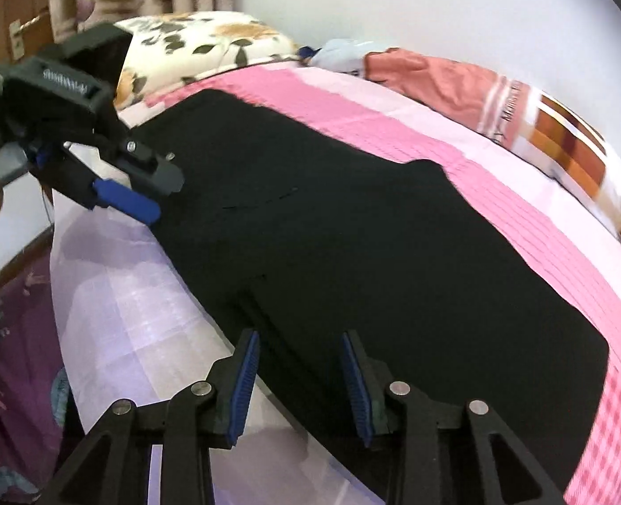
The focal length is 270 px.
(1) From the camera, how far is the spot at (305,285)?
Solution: Close to 16 cm.
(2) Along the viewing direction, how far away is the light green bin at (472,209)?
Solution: This photo doesn't show any light green bin.
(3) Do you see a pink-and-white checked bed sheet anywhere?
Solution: Yes
